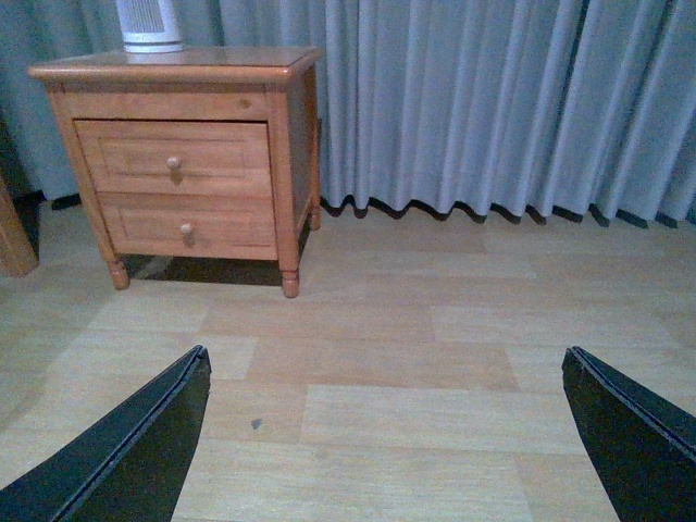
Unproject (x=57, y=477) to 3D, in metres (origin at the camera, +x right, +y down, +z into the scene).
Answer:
(-0.043, 0.031, 0.063)

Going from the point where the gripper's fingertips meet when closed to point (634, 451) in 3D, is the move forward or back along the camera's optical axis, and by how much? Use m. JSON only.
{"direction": "back", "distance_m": 0.021}

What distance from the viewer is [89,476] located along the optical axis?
63 millimetres

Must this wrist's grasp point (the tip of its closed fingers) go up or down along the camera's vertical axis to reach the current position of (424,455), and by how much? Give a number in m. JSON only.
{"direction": "down", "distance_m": 0.273}

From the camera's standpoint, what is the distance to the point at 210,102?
2.562ft

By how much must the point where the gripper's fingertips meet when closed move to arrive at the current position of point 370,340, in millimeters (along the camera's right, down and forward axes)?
(38, 134, 810)

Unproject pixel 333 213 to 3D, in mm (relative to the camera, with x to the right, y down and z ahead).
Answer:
(-50, -176, 1453)

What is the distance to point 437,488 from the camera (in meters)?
0.63

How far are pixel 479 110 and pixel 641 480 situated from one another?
1067 mm

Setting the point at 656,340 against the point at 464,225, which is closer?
the point at 656,340

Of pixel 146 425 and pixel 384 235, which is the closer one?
pixel 146 425

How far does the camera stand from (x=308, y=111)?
0.98 metres

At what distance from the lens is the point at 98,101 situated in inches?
31.23

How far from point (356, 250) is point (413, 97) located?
1.449 ft

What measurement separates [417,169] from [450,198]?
0.12m

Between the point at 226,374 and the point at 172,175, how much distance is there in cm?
40.2

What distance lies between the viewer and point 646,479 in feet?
0.25

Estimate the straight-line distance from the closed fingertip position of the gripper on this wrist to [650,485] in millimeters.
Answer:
54

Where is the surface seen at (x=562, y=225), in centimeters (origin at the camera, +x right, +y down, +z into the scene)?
(68.3, -12.9, 137.2)

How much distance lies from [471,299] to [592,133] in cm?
49.9

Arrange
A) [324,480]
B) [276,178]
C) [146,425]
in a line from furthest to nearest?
[276,178]
[324,480]
[146,425]

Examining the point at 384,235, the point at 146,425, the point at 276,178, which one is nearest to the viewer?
the point at 146,425

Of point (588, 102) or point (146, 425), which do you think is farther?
point (588, 102)

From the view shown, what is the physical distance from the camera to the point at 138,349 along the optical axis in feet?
2.89

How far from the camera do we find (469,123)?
1.05 metres

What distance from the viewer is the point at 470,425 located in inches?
28.55

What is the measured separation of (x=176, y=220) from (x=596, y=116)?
98.8 cm
